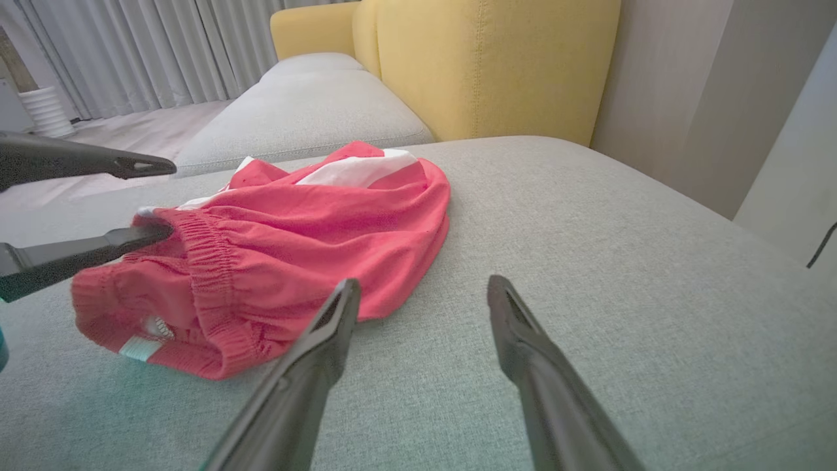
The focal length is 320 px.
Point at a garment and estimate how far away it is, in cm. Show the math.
Location: (307, 222)
Endpoints: (79, 330), (449, 187)
Span in the image = sqrt((449 - 79)^2 + (330 - 187)^2) = 397 px
Real span ≈ 26.3 cm
Depth = focal length * real span / span in the image = 320 * 26.3 / 397 = 21.2 cm
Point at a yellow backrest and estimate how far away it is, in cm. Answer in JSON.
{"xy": [490, 65], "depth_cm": 57.8}
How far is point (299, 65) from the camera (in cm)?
176.5
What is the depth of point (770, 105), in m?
0.535
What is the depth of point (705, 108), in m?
0.508
